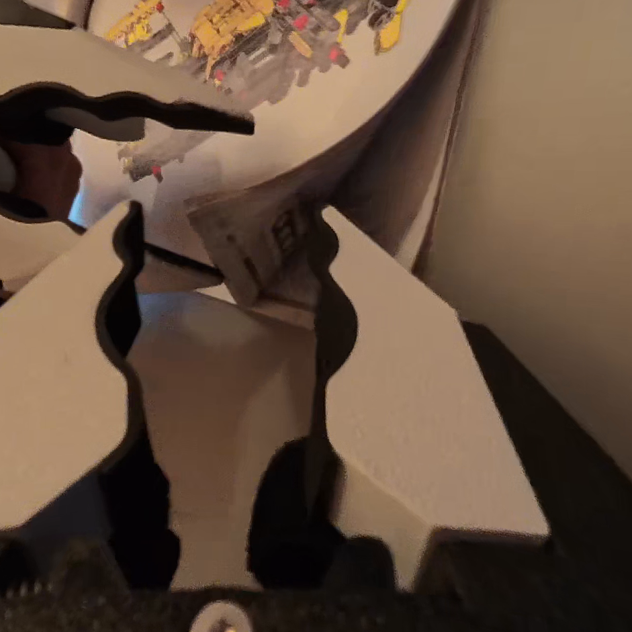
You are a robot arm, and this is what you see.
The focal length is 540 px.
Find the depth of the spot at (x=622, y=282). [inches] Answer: 4.9
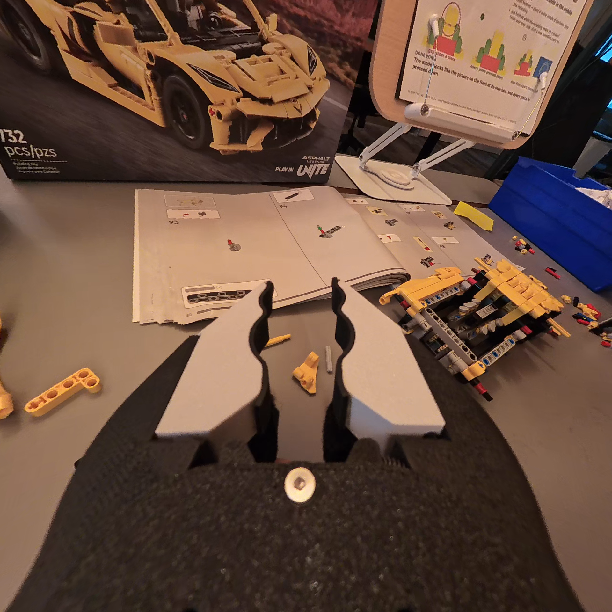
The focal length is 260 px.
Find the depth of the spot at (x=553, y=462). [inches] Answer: 8.2
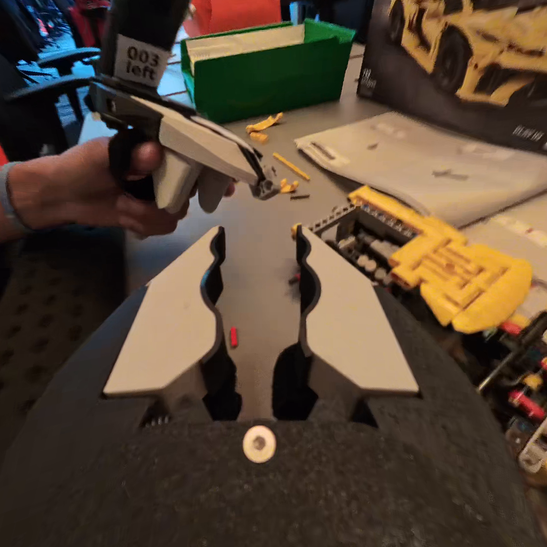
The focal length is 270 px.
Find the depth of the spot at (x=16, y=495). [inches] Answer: 1.9
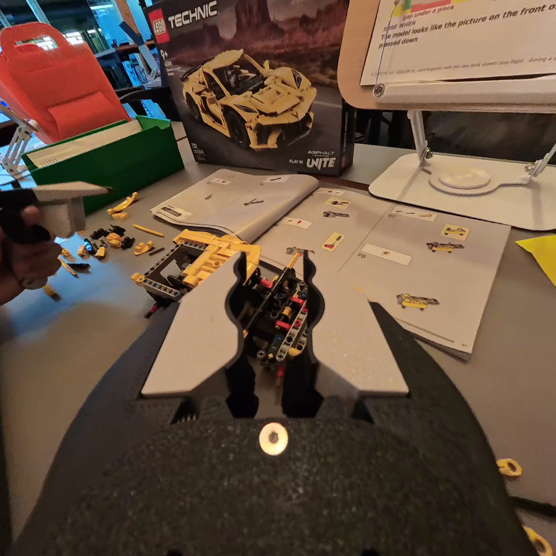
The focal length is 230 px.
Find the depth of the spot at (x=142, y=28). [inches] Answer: 153.9
